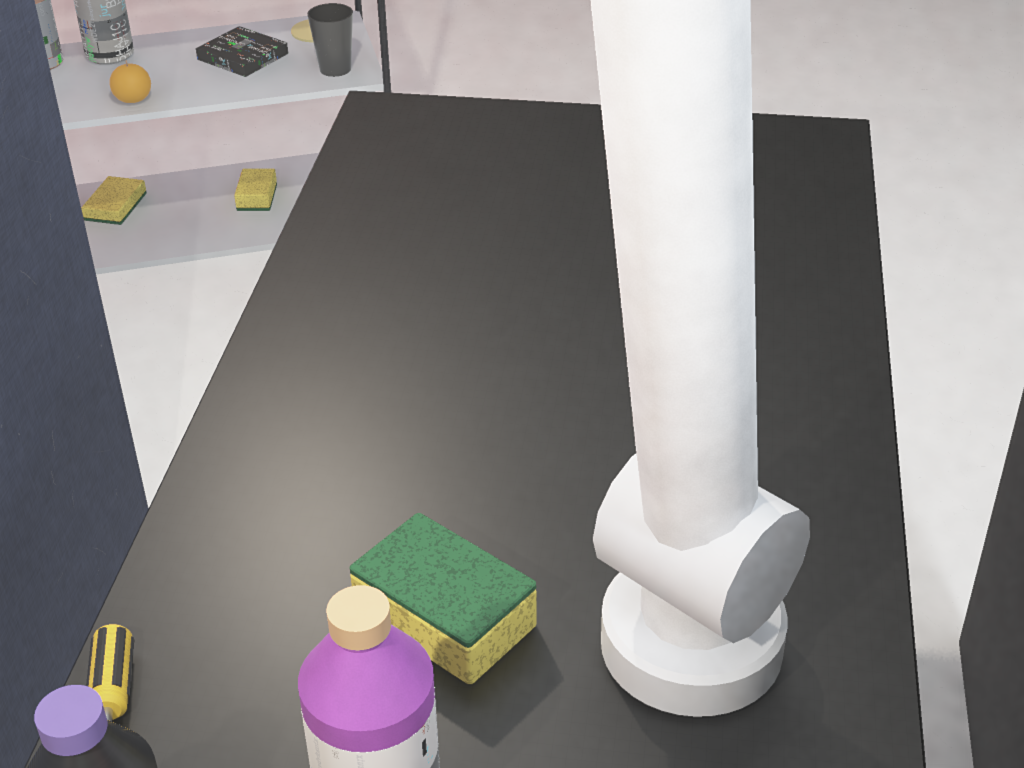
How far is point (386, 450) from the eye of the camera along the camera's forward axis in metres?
1.058

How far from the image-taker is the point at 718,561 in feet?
2.627

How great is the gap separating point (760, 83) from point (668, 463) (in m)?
2.363

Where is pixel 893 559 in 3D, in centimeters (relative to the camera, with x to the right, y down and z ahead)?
(24.5, 11.3, 96.8)

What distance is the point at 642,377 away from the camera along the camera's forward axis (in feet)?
2.401

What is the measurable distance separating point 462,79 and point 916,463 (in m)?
1.350

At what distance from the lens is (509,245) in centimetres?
126.0

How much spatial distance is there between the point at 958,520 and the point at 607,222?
95.4 centimetres

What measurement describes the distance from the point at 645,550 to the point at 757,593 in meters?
0.066

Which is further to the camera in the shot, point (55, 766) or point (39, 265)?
point (39, 265)

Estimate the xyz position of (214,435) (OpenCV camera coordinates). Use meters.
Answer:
(-0.212, 0.037, 1.073)

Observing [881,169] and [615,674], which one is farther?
[881,169]

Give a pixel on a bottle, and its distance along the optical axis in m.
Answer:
(368, 690), 0.722 m

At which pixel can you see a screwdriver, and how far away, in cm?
(111, 668), 87.5 cm

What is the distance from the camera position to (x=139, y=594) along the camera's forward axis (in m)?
0.952

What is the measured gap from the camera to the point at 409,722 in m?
0.734

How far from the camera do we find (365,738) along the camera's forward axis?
28.66 inches

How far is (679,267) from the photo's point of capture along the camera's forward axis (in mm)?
667

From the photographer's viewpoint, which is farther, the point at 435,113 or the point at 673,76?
the point at 435,113
